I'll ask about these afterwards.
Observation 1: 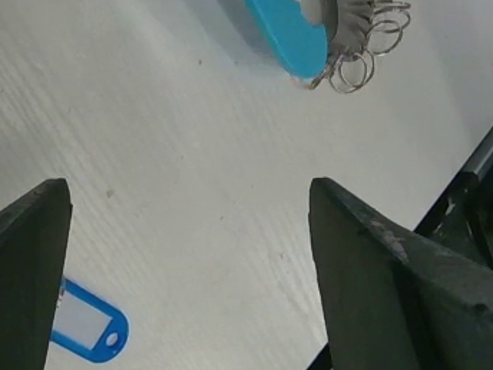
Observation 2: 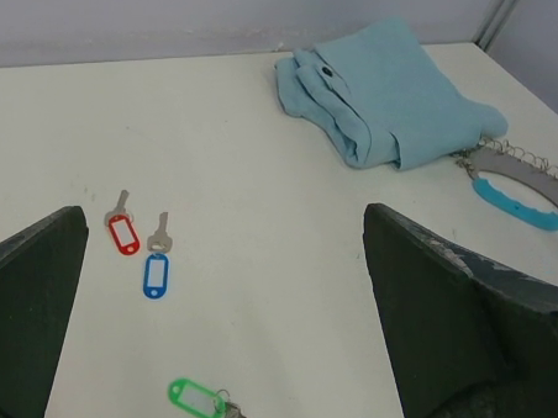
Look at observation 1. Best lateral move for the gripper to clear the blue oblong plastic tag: right.
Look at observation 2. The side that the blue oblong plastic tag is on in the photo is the left.
